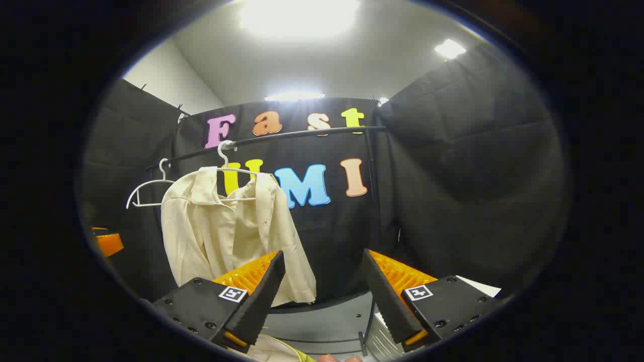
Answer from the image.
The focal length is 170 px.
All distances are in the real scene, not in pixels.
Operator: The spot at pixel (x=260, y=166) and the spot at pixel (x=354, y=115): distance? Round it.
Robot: About 0.9 m
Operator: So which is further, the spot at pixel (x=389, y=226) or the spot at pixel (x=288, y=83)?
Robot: The spot at pixel (x=288, y=83)
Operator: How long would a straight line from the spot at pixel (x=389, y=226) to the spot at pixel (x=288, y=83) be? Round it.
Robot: About 2.8 m
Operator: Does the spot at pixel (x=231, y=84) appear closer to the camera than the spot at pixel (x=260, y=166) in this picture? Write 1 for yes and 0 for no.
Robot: 0
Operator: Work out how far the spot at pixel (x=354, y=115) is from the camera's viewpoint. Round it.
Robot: About 1.2 m
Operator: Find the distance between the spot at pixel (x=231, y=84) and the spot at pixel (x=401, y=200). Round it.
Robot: About 3.1 m
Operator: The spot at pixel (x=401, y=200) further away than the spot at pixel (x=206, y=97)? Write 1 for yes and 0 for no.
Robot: 0
